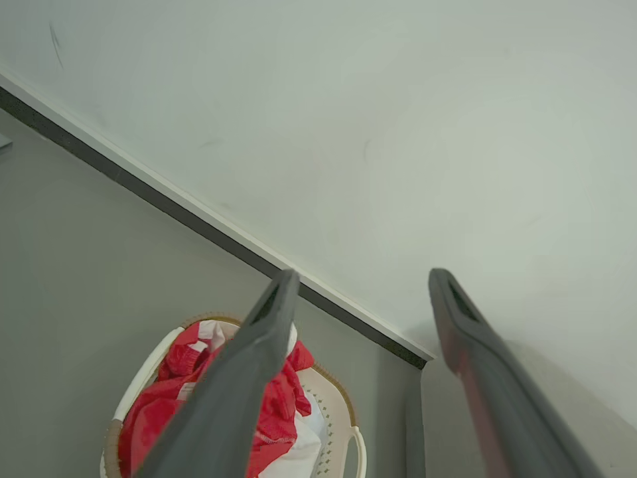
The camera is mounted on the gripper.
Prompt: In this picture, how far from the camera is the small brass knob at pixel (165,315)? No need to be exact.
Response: can't see any small brass knob

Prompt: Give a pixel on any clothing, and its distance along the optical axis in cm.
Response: (160,405), 38 centimetres

